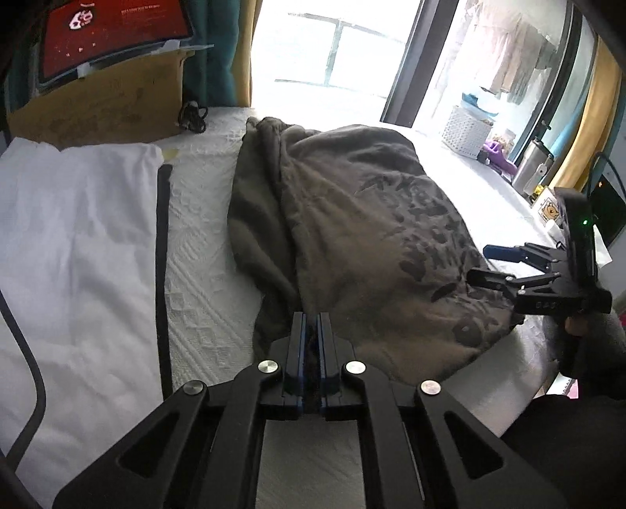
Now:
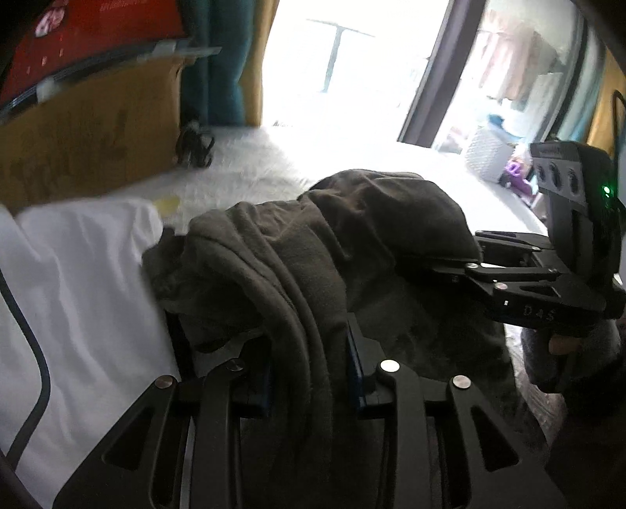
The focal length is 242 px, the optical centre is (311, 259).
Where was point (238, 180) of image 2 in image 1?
[224, 139]
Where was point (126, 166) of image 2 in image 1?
[140, 129]
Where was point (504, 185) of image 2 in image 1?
[483, 161]
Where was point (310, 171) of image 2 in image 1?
hidden
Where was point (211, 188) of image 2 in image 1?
[203, 144]
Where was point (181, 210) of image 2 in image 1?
[179, 157]
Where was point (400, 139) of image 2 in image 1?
[382, 119]
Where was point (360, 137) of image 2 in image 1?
[337, 114]
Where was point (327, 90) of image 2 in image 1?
[327, 82]
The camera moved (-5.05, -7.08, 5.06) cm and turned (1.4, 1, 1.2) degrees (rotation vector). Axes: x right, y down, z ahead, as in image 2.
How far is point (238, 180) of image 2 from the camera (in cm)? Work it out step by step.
Match in image 1: (224, 139)
Lens distortion: too large to triangulate
Depth by eye ≈ 23.6 cm
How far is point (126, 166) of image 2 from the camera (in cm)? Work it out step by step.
Match in image 1: (140, 129)
Lens distortion: too large to triangulate
Depth by eye ≈ 17.8 cm
